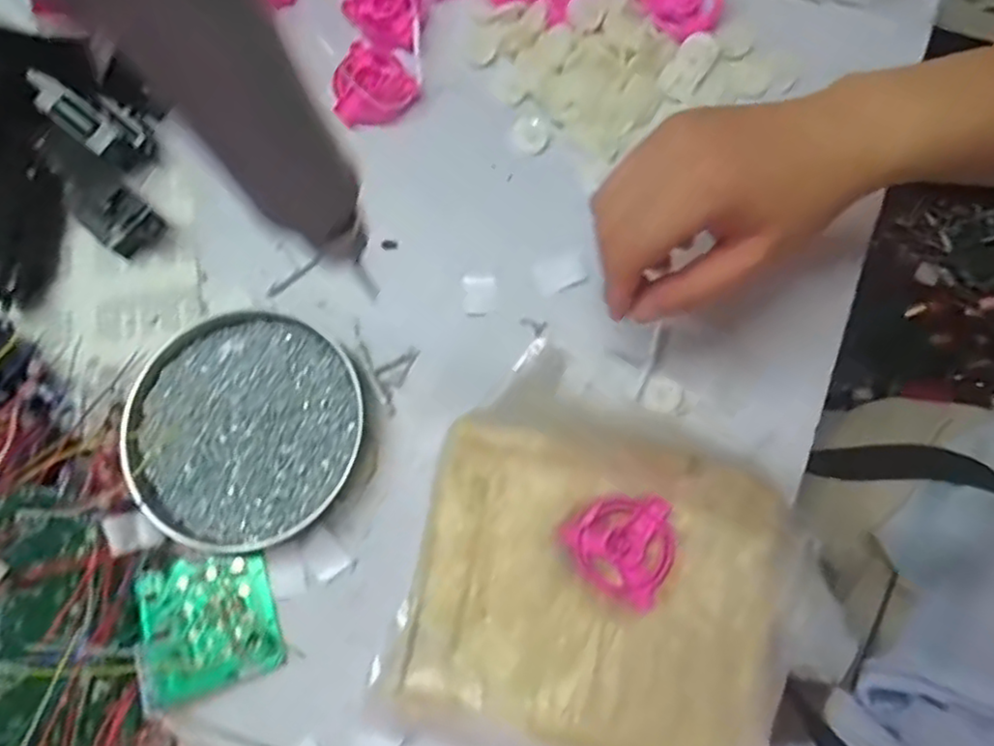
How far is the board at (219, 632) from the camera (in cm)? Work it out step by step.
Edge pixels: (184, 555), (184, 704)
Actual size ≈ 8.2 cm
Apparent size = 704 - 555 = 149 px
Focal length ≈ 690 px
Depth = focal length × actual size / apparent size = 690 × 8.2 / 149 = 38.0 cm
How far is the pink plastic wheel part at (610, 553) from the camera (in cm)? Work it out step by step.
Edge pixels: (560, 542), (676, 542)
Actual size ≈ 6.1 cm
Apparent size = 676 - 560 = 116 px
Depth = focal length × actual size / apparent size = 690 × 6.1 / 116 = 36.3 cm
